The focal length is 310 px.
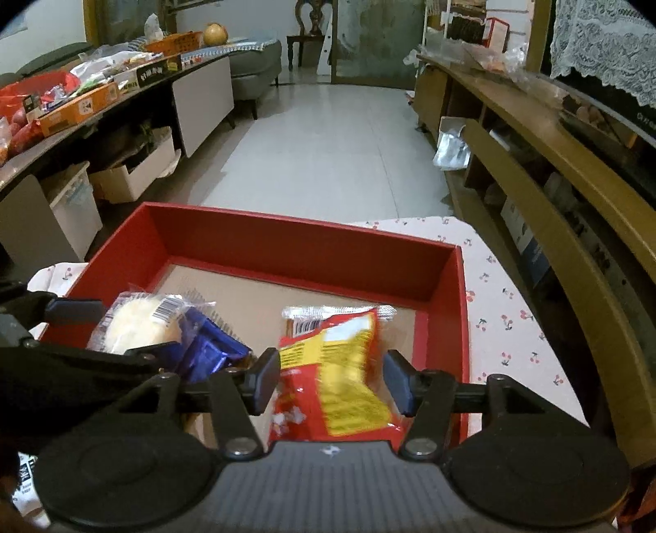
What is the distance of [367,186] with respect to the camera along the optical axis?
0.936 m

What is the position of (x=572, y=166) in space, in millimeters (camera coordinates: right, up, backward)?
(284, 139, -255)

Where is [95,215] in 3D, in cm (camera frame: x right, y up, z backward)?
(-54.7, 15.9, -54.1)

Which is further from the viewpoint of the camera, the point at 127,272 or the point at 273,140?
the point at 273,140

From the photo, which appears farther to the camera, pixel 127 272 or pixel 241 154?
pixel 241 154

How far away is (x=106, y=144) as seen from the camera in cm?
57.1

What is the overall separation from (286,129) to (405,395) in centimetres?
143.2

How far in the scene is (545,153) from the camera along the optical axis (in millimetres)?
299

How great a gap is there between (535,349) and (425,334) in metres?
0.115

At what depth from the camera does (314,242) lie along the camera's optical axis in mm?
238

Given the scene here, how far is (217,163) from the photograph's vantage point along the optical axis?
104.4 cm

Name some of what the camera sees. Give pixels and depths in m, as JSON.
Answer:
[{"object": "counter", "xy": [504, 328], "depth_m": 0.249}]

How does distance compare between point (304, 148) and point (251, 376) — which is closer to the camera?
point (251, 376)

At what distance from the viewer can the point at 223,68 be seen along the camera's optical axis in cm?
101.3

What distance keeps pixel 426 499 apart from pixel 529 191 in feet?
1.568

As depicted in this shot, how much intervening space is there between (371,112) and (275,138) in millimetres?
640

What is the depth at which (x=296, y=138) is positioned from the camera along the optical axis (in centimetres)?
120.4

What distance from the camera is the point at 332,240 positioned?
0.233m
